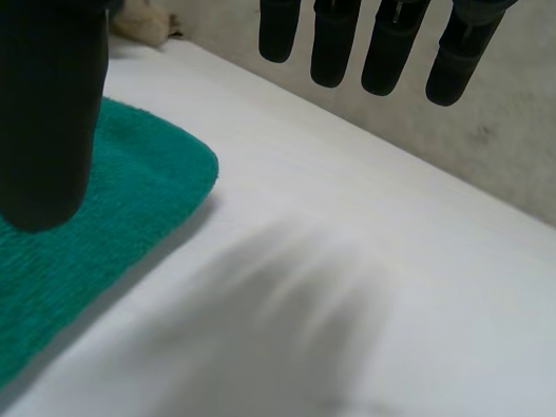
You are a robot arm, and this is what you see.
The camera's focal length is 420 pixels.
Q1. What distance separates the spot at (485, 152) from the camera? [centimeters]
A1. 59.9 cm

Q2. How far away from the viewer does the spot at (380, 333) sit? [centimeters]
A2. 24.3 cm

Q3. How far is the spot at (530, 156) from where the picture was taken? [centimeters]
A3. 57.4 cm

Q4. Find the depth of the spot at (479, 234). [centimeters]
A4. 43.9 cm

Q5. Distance to the spot at (418, 105) exceeds distance to the spot at (119, 79) by how much? [centimeters]
A5. 17.4 cm

Q6. Let me know the depth of the spot at (17, 409). [centimeters]
A6. 14.2 cm

